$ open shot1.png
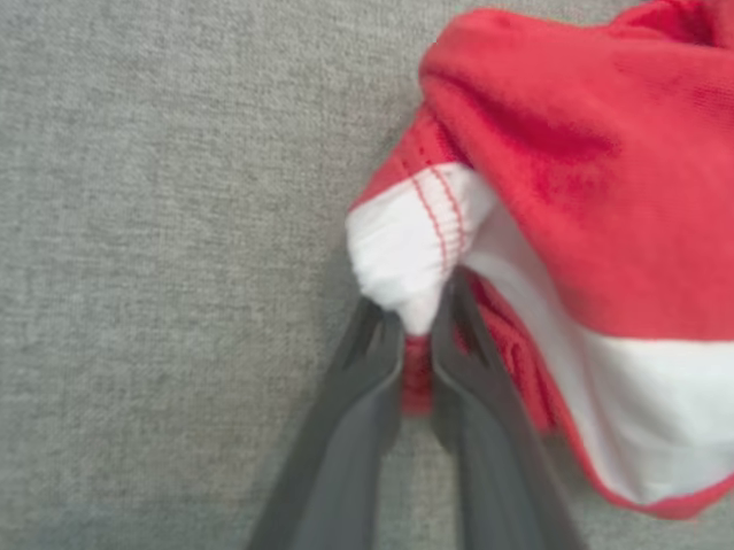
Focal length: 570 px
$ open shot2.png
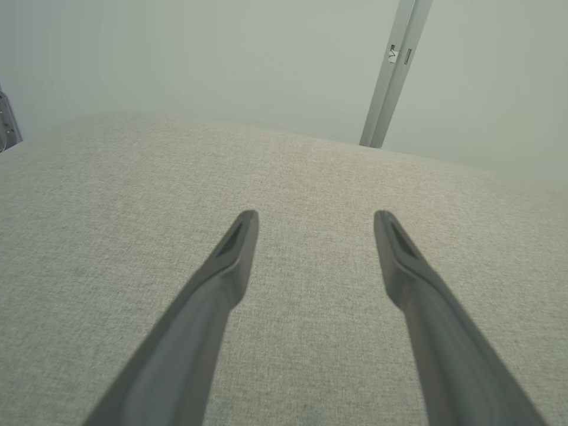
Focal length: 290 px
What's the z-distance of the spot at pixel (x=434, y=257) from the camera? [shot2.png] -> about 10.1 inches
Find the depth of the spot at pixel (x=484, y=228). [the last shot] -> about 11.9 inches
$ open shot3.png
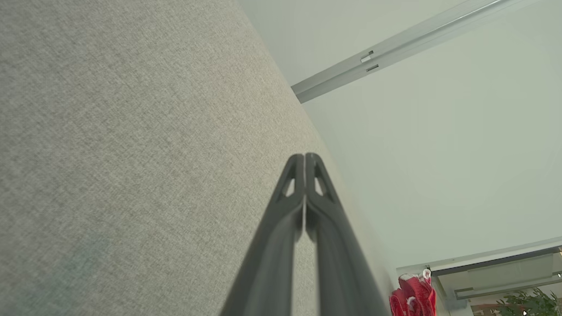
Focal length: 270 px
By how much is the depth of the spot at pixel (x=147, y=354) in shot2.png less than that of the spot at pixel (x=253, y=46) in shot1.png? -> 2.3 inches
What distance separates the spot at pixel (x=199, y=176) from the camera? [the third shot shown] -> about 7.9 inches
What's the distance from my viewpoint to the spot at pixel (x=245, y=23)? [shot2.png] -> about 25.0 inches
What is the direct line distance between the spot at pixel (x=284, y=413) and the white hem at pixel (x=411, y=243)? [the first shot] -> about 1.7 inches
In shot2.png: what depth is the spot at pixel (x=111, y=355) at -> about 6.9 inches
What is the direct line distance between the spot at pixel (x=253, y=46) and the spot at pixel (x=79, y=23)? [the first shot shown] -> about 1.3 inches
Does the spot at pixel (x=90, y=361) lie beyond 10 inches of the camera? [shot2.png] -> no
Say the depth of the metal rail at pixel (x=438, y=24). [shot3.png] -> about 24.1 inches
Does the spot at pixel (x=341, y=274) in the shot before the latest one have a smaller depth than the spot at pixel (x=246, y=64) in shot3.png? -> yes
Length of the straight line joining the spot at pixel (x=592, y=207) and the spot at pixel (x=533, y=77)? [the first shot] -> about 0.9 inches
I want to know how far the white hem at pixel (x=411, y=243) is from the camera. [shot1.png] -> about 3.6 inches
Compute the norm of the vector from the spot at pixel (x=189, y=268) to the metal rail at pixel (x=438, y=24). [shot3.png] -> about 29.4 inches
